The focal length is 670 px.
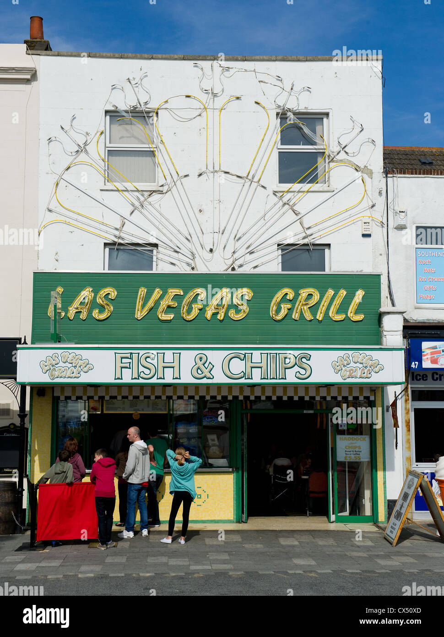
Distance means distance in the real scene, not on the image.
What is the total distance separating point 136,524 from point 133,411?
216 cm

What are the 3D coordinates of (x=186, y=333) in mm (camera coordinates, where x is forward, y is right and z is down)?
(12688, -684, 292)

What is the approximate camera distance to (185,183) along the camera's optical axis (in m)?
13.7

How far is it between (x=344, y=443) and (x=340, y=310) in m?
2.69

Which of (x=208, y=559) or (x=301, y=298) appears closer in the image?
(x=208, y=559)

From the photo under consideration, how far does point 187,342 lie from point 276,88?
18.9 ft

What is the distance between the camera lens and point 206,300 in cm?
1270

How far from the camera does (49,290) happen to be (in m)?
12.6

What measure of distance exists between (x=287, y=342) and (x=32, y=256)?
5400 mm

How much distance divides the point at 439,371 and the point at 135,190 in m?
7.37

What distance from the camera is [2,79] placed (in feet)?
44.9

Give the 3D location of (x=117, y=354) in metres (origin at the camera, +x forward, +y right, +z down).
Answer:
(11.75, -1.84, 0.64)

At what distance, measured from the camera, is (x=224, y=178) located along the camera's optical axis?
13.8 meters

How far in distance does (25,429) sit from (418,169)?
9.77 metres

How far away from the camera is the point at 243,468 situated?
13.1 metres

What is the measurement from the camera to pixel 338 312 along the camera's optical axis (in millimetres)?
12961

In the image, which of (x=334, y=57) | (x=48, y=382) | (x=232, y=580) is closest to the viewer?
(x=232, y=580)

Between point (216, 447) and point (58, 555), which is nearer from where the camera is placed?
point (58, 555)

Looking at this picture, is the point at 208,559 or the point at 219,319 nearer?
the point at 208,559

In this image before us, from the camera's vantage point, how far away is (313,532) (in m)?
12.6

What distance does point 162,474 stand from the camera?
12742 mm

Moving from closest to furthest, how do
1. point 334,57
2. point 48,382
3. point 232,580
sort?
point 232,580
point 48,382
point 334,57

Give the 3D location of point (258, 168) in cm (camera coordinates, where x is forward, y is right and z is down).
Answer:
(1388, 77, -311)
